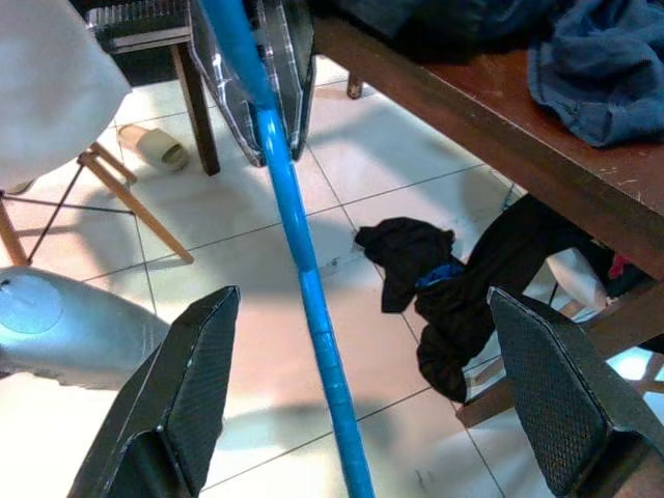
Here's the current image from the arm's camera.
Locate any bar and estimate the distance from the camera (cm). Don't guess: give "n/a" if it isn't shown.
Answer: (295, 239), 11 centimetres
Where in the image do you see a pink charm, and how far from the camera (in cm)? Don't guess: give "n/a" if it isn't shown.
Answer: n/a
